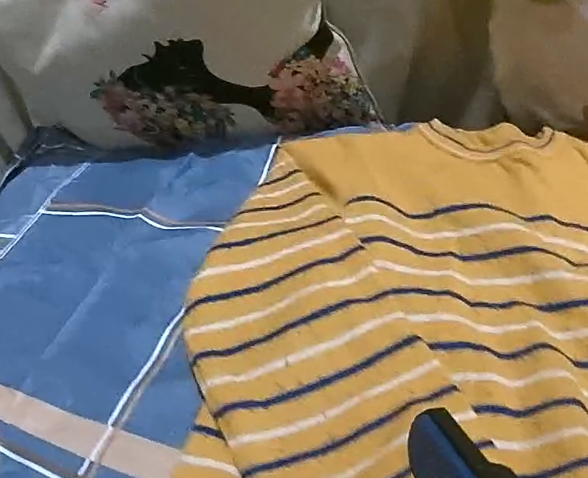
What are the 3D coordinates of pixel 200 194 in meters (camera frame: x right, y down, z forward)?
(-0.085, -0.042, 0.448)

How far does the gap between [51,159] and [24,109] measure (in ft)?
0.38

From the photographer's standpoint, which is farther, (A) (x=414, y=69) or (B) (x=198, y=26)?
(A) (x=414, y=69)

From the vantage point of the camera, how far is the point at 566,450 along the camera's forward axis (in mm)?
205

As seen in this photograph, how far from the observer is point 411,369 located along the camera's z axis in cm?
27.0

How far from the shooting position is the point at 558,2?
351 millimetres

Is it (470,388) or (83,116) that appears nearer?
(470,388)

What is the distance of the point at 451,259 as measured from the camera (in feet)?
1.10

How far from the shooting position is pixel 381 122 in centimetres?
55.0

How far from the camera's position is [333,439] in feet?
0.80

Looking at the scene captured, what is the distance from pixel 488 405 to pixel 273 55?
0.34m

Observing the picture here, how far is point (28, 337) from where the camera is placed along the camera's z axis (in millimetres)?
338

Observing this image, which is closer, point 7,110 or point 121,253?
point 121,253

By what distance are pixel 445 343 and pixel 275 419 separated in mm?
110

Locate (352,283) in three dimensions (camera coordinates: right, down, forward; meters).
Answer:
(0.038, 0.029, 0.318)

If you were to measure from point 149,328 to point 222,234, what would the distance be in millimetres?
87

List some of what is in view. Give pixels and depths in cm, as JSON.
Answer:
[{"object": "yellow sweater", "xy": [487, 337], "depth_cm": 28.4}, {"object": "blue checked bedsheet", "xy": [75, 303], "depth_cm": 36.0}]

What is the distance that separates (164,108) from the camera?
1.544 feet
